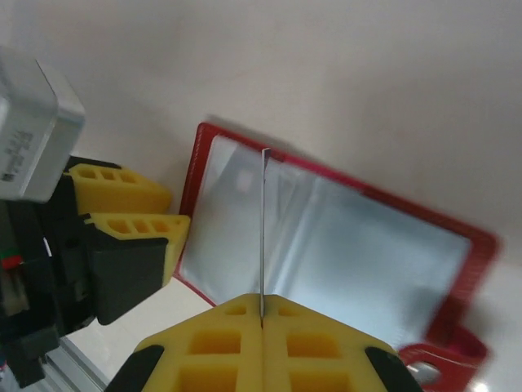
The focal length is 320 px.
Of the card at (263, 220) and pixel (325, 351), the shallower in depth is pixel (325, 351).
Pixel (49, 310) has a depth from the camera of 13.8 cm.
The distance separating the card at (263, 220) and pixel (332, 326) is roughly 10.7 cm.
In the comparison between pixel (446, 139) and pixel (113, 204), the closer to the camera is pixel (446, 139).
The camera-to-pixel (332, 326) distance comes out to 7.1 cm.
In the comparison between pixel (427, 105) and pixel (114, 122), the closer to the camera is pixel (427, 105).
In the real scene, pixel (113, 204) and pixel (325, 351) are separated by 15.8 cm, point to point.
